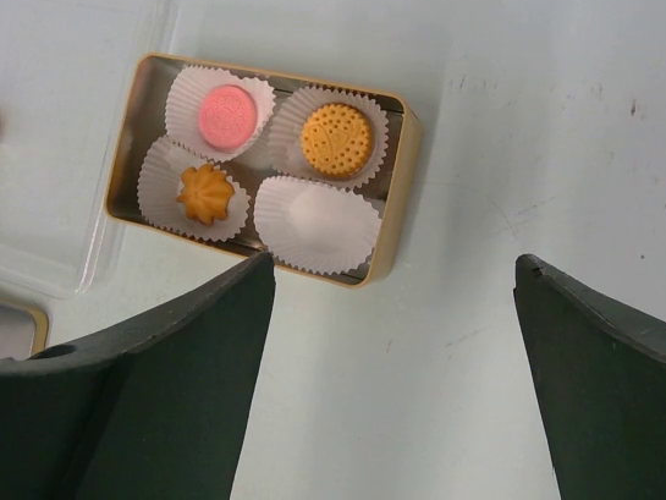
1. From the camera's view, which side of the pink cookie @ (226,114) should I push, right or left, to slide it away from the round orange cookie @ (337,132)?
right
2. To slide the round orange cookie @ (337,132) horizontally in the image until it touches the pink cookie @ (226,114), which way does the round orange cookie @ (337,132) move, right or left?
left
